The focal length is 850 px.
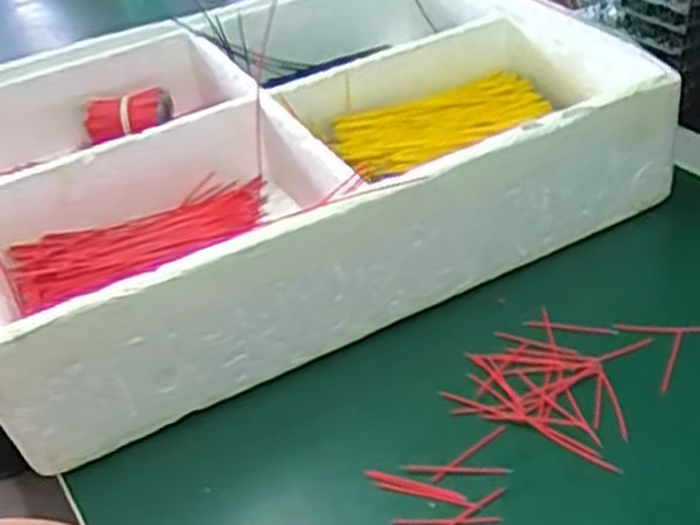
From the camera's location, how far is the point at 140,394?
404 millimetres

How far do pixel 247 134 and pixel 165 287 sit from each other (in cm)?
17.2

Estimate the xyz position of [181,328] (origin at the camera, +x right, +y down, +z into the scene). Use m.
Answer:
(-0.074, 0.031, 0.393)

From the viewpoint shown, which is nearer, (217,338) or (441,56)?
(217,338)

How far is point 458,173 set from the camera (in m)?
0.417

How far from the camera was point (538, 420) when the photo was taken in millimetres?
369

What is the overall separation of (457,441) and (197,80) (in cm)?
40.5

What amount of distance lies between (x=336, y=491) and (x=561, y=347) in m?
0.131

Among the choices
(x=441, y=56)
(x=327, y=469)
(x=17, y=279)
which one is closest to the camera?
(x=327, y=469)

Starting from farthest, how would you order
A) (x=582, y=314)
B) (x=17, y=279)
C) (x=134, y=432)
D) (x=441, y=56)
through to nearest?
1. (x=441, y=56)
2. (x=17, y=279)
3. (x=582, y=314)
4. (x=134, y=432)

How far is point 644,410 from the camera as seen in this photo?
0.360m

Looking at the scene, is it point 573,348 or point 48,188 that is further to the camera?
point 48,188

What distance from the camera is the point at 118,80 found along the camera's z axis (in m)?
0.683

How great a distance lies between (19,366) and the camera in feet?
1.229

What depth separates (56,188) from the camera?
51.8 cm

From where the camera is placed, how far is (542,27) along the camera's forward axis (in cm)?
52.8

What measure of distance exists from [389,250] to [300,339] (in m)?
0.062

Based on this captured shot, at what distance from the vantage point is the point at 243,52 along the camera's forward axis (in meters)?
0.661

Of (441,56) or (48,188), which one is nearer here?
(48,188)

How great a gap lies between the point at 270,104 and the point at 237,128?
0.080ft

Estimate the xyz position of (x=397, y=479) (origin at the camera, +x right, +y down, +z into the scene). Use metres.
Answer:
(0.020, 0.093, 0.356)

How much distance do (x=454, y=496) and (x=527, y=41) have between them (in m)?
0.317

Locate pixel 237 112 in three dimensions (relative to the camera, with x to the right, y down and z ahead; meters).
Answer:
(-0.064, -0.086, 0.535)
